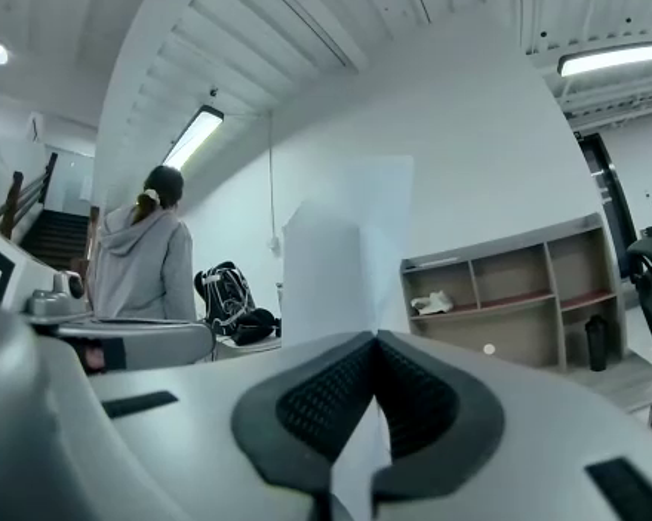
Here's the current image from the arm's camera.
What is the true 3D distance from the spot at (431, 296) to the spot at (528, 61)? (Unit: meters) Looks like 1.366 meters.
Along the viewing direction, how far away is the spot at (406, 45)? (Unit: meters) It's 1.012 meters away.
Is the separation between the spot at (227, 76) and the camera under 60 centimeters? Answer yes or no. No
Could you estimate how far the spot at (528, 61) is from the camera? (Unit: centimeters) Close to 56.8 centimeters.
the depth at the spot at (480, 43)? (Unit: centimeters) I'd say 71.3 centimeters.
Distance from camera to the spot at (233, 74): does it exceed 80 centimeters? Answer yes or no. Yes
